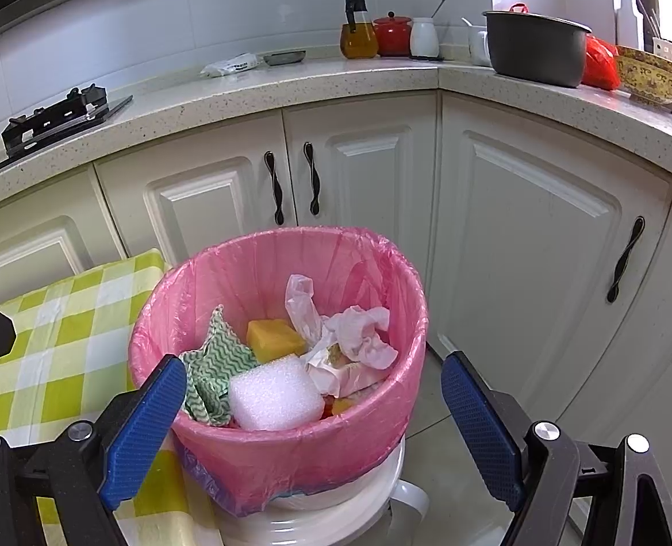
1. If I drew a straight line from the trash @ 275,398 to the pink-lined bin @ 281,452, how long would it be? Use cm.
around 10.9 cm
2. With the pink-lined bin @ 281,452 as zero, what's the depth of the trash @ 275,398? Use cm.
around 10.6 cm
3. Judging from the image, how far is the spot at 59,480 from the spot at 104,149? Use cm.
around 46.9 cm
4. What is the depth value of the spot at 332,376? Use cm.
around 29.9 cm
